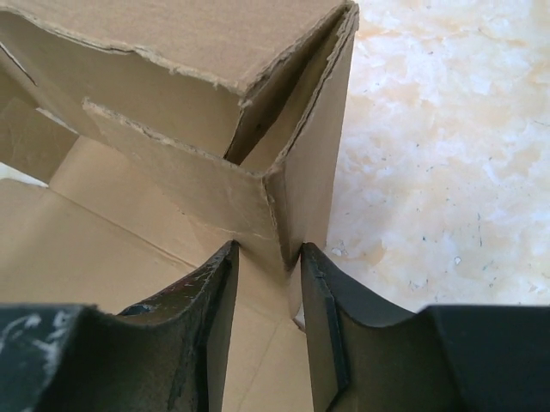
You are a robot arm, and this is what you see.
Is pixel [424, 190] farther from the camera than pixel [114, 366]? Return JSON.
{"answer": true}
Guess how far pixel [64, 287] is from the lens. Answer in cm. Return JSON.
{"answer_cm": 27.9}
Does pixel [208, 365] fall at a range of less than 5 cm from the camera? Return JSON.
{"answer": false}
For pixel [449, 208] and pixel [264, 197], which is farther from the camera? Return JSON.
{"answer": "pixel [449, 208]"}
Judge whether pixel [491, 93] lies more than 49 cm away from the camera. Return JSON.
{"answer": false}
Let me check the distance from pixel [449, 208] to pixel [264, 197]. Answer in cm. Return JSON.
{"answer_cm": 19.9}
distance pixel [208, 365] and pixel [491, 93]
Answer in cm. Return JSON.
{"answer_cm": 29.6}
